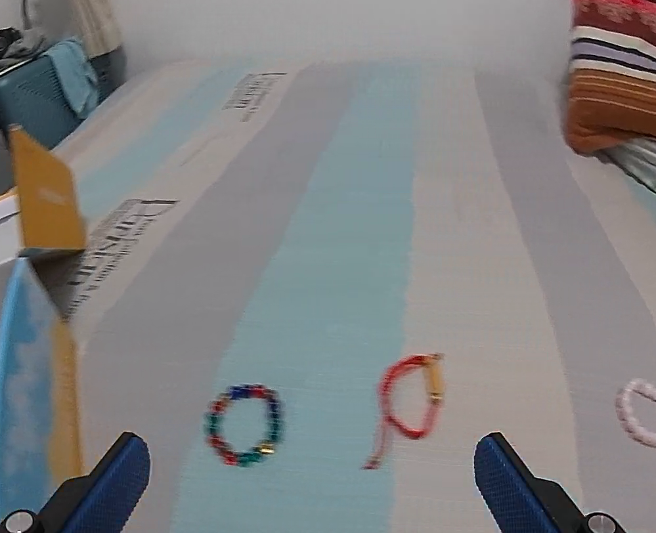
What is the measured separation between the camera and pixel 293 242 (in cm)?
45.6

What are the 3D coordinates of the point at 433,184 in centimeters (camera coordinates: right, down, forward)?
(15.1, -12.1, 56.2)

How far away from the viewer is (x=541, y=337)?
33.6 centimetres

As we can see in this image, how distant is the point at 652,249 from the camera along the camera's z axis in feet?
1.503

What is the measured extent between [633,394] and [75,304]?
575 millimetres

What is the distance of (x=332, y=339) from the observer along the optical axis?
34.1cm

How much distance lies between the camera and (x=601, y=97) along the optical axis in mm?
594

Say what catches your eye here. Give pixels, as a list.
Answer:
- white pearl bracelet (646, 411)
- multicolour beaded bracelet (246, 424)

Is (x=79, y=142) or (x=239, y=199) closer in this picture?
(x=239, y=199)

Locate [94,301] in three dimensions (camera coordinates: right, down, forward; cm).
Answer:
(-25.4, 3.1, 38.9)

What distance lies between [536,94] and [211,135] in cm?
77.6

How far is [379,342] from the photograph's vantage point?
13.30 inches

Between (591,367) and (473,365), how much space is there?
0.120 meters

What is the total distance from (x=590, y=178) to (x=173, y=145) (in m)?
0.774

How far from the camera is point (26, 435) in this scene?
0.601 ft

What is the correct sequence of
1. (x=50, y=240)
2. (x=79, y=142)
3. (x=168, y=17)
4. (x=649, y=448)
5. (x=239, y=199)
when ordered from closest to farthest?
(x=649, y=448)
(x=50, y=240)
(x=239, y=199)
(x=79, y=142)
(x=168, y=17)

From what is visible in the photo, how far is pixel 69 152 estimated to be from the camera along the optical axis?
747 mm

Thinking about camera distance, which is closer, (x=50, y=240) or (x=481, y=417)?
(x=481, y=417)
